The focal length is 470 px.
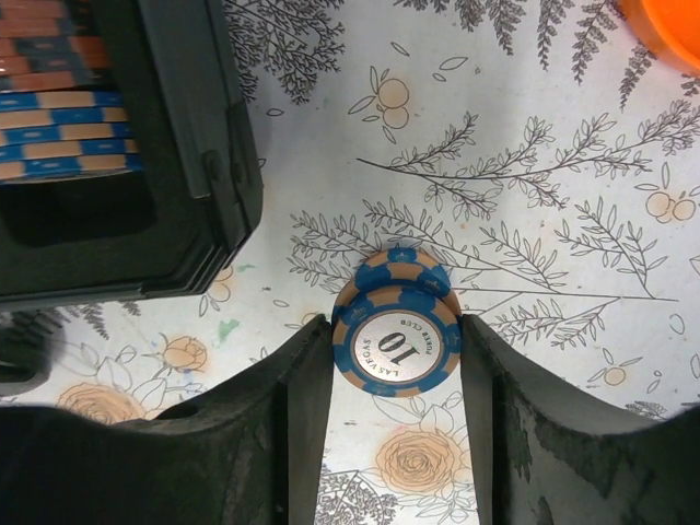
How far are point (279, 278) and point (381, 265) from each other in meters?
0.06

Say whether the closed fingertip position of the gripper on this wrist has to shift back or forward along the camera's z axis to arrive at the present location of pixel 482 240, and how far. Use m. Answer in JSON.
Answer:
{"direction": "forward", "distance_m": 0.027}

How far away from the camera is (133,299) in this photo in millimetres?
137

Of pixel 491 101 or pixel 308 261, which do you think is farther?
pixel 308 261

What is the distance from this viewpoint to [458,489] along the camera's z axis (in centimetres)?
22.5

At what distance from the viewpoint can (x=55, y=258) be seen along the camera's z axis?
0.14 metres

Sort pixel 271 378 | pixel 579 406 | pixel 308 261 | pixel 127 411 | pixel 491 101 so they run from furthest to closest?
pixel 127 411, pixel 308 261, pixel 491 101, pixel 271 378, pixel 579 406

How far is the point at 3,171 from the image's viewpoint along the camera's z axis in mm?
110

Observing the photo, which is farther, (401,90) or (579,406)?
(401,90)

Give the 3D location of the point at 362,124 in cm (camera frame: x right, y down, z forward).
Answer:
(0.5, -4.8, 16.4)

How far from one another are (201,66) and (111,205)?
45 millimetres

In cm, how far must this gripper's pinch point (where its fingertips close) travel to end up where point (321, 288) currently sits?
5.0

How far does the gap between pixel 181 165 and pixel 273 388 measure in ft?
0.21

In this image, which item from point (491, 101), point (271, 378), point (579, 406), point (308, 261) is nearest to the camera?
point (579, 406)

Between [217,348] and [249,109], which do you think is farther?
[217,348]

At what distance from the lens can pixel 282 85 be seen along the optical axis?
16.2 centimetres

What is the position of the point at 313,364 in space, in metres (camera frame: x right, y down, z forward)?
(-0.008, 0.024, 0.114)

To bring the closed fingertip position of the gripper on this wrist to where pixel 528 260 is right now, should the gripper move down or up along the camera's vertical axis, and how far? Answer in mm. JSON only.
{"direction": "up", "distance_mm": 21}

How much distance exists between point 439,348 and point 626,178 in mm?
95

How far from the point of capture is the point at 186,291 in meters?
0.14

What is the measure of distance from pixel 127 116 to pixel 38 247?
0.05 meters

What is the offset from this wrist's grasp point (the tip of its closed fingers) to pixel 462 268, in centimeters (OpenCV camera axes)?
(2.9, -1.8, 3.3)

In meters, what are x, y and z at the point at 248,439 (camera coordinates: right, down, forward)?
(-0.014, 0.025, 0.068)

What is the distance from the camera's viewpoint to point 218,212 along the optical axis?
127 mm

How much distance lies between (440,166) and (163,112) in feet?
0.30

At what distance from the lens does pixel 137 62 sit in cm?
11.4

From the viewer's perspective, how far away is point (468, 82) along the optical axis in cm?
15.5
